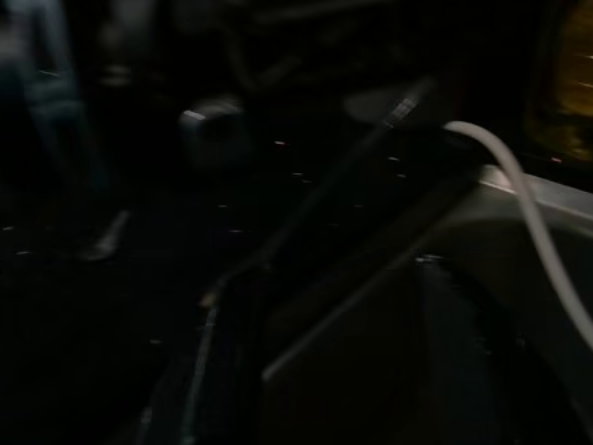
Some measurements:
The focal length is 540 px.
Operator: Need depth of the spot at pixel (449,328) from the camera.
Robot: 3.5 inches.
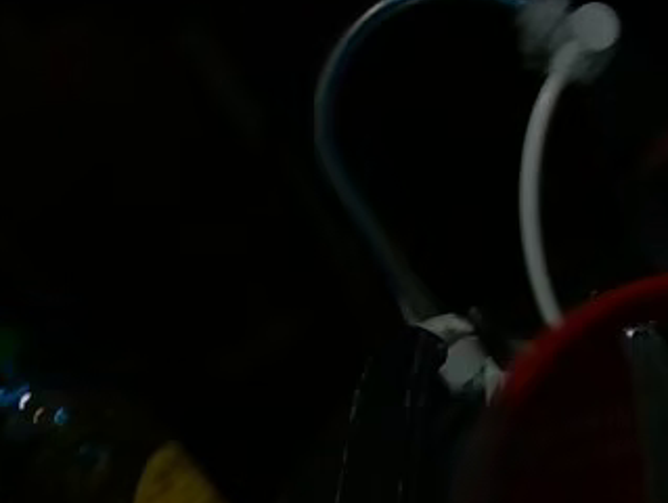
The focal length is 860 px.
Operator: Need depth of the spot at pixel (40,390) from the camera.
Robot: 17.6 inches.
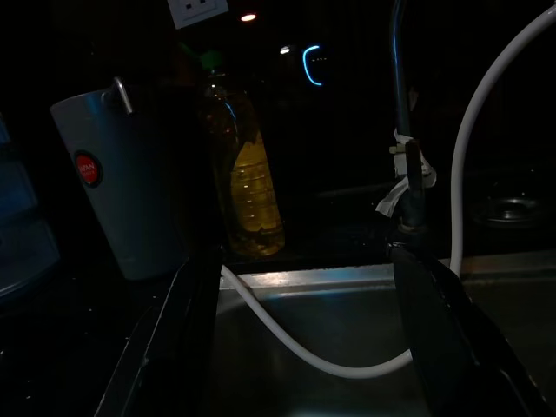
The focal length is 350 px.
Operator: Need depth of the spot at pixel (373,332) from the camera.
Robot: 15.6 inches.
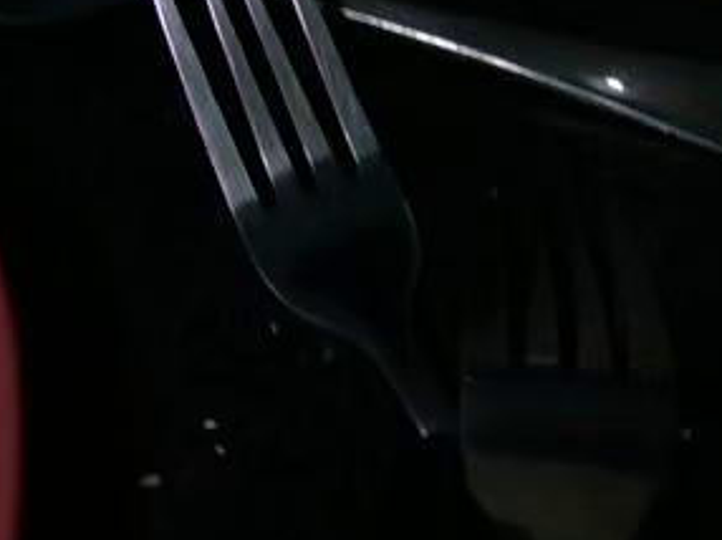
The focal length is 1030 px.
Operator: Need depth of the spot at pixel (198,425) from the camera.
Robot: 5.3 inches.
